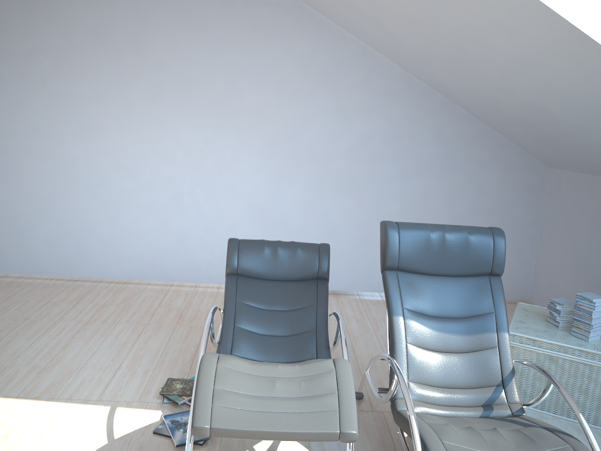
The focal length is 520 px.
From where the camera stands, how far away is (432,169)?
17.7 feet

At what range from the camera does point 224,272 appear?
5528 millimetres

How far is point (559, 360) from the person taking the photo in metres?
3.39

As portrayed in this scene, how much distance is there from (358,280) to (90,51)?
11.6ft

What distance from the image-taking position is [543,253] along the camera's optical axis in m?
5.46

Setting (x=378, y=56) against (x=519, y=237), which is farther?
(x=519, y=237)

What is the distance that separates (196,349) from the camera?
4.08 m

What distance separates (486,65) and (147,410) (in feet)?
10.5

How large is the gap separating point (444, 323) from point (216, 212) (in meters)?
3.04

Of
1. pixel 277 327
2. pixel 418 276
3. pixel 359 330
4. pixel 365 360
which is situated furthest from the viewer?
pixel 359 330

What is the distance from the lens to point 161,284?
5525mm

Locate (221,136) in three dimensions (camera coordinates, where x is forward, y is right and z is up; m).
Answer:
(5.24, -0.79, 0.90)

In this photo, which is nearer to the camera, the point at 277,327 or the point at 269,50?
the point at 277,327

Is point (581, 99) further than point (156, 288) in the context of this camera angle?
No

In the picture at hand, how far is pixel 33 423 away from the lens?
9.82 feet

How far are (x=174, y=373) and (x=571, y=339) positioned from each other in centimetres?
272

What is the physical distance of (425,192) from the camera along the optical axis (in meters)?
5.44

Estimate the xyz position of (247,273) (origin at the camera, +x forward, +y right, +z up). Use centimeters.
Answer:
(361, -37, -33)

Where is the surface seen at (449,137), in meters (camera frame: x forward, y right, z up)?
(5.33, 1.53, 0.90)

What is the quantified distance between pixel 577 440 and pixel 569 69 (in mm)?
1899

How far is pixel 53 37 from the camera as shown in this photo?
499cm

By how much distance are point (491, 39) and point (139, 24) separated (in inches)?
133

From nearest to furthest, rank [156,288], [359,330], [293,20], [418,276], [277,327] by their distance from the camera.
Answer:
[418,276], [277,327], [359,330], [293,20], [156,288]
